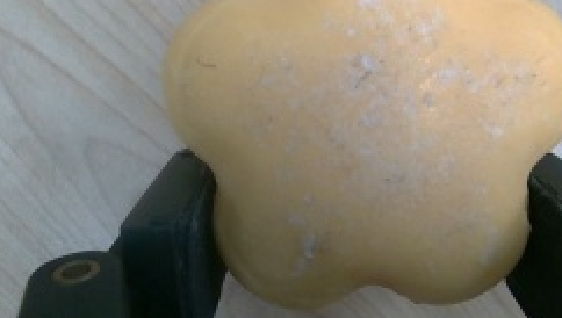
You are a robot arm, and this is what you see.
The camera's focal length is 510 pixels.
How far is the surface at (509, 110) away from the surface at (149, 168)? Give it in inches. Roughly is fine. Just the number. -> 3
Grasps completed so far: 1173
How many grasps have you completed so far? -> 1173 grasps
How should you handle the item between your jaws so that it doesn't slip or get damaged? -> Keep a steady, moderate grip on its sides without squeezing too hard.
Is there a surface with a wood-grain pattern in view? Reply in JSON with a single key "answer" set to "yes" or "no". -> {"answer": "yes"}
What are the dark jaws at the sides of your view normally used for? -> They are used for gripping and holding objects.
